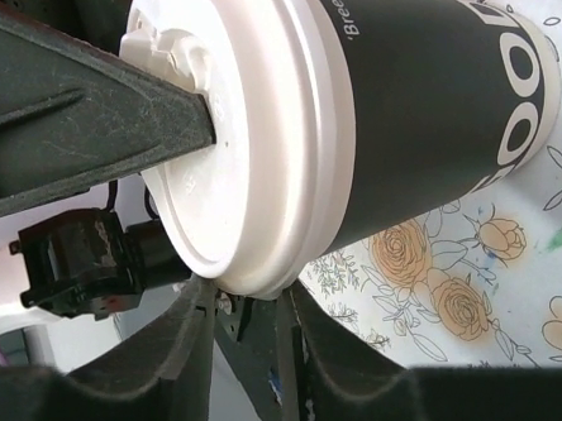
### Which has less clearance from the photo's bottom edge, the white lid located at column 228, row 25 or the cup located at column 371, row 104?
the cup

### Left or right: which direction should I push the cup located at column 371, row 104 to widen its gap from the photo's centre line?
right

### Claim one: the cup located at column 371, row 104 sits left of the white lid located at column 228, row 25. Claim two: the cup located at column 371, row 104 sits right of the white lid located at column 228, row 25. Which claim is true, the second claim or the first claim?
the second claim

